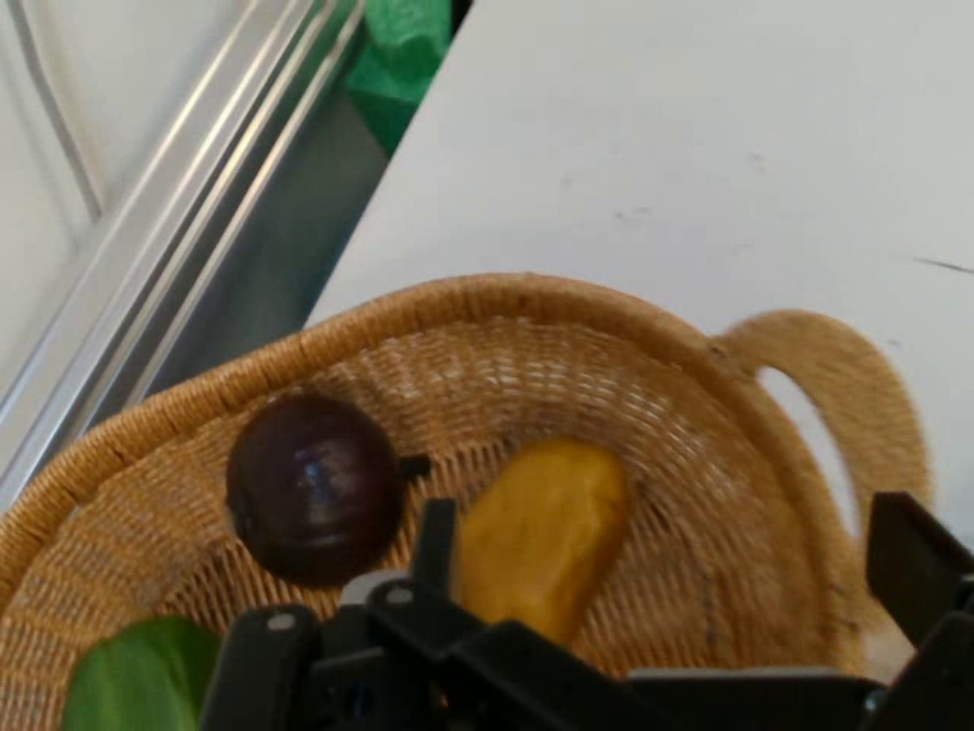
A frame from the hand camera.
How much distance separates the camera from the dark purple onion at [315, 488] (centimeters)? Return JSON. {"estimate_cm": 35.2}
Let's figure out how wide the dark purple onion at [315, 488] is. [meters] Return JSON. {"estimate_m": 0.076}
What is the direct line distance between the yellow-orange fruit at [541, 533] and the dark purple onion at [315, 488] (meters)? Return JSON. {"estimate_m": 0.087}
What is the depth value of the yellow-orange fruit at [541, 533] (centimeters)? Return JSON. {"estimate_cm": 34.2}
